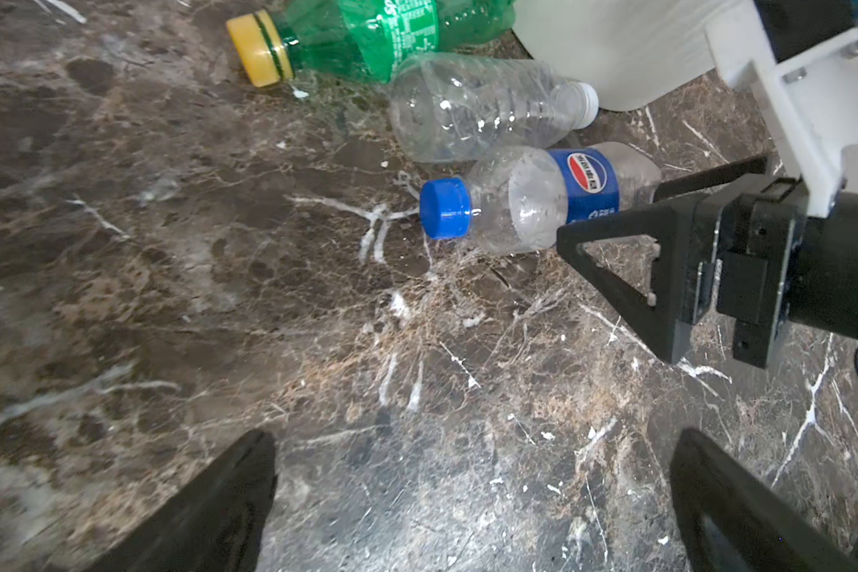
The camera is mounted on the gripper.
Panning a tight window horizontally from the blue cap at (445, 200) toward the yellow cap at (255, 37): is that a pan to the right or left?
Left.
Splitting the photo down the middle, which half would be safe to throw away if the yellow cap at (255, 37) is needed, left or right?
Right.
If the photo were a map with north at the top, would the yellow cap at (255, 37) be north of the blue cap at (445, 200)?
Yes.
